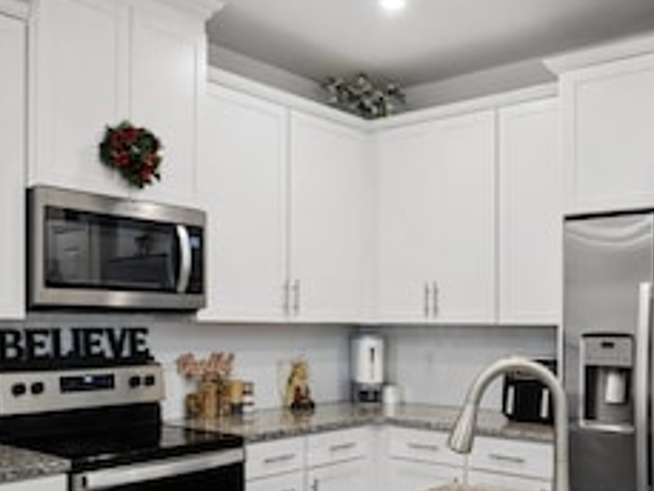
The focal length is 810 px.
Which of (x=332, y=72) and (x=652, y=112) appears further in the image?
(x=332, y=72)

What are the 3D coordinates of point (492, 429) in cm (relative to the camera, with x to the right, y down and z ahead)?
(72, 81, 339)

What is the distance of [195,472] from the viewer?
284cm

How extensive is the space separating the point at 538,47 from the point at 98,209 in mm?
2281

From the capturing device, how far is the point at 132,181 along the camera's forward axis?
3.08 meters

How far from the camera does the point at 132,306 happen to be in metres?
3.07

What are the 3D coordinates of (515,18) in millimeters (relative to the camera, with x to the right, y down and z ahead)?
(841, -979, 3665)

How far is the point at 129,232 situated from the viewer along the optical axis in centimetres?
308

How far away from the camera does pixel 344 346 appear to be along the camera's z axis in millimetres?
4520

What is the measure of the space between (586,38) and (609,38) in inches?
4.1

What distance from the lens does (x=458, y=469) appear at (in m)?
3.45

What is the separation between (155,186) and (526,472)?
6.18 feet

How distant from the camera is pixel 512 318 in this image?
3.69 metres

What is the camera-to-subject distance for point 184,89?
10.9 ft

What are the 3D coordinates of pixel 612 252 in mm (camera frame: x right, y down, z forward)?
(1105, 38, 3073)

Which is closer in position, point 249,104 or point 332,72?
point 249,104

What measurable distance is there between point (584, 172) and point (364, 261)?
1265 millimetres

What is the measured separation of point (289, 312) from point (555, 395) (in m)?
2.42

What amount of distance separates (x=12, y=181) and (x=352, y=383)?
2.24 meters

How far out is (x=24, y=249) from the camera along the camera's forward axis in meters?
2.80
